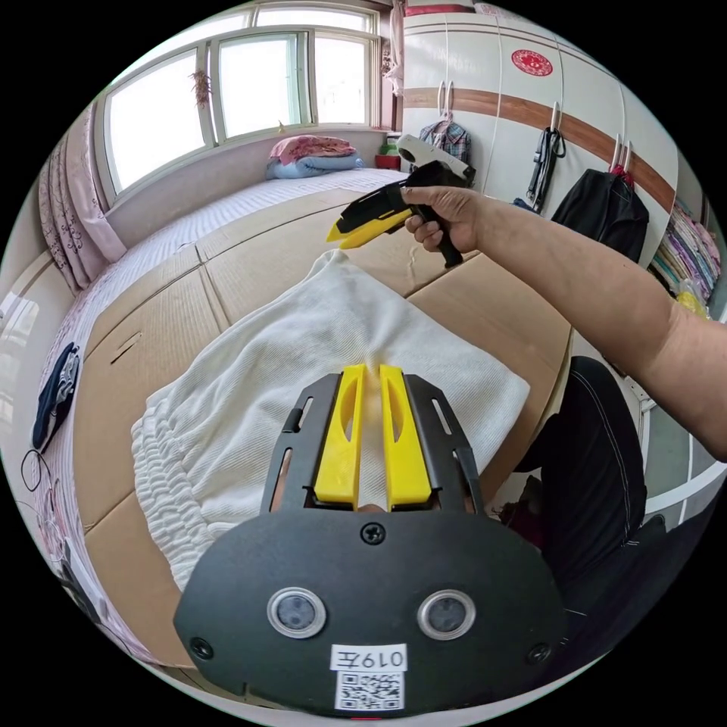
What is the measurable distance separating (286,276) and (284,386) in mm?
329

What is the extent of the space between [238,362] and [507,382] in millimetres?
354

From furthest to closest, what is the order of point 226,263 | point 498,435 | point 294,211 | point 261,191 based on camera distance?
1. point 261,191
2. point 294,211
3. point 226,263
4. point 498,435

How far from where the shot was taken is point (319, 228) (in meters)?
0.616

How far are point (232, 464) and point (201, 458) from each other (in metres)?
0.037

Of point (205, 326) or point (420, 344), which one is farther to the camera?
point (205, 326)

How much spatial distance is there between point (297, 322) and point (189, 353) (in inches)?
10.26

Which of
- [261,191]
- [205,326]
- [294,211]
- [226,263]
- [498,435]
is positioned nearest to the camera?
[498,435]

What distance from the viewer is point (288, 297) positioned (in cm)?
33.4

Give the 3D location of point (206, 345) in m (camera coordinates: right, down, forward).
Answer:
(-0.312, -0.045, 0.346)

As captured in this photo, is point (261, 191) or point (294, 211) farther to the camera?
point (261, 191)

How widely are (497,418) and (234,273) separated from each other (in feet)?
2.171

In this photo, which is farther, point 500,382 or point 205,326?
point 205,326

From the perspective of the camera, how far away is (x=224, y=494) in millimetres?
163

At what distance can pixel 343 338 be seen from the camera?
0.890 ft

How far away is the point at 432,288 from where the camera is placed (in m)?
0.420

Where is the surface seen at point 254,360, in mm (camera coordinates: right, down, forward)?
(-148, -10, 259)

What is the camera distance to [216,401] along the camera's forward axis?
0.224 meters

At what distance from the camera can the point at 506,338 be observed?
34.7 cm

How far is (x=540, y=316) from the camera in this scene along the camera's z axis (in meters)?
0.389

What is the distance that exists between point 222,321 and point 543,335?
2.221 ft

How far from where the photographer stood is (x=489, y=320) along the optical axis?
37.1cm

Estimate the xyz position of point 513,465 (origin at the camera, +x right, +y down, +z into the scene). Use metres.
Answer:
(0.200, 0.131, 0.233)
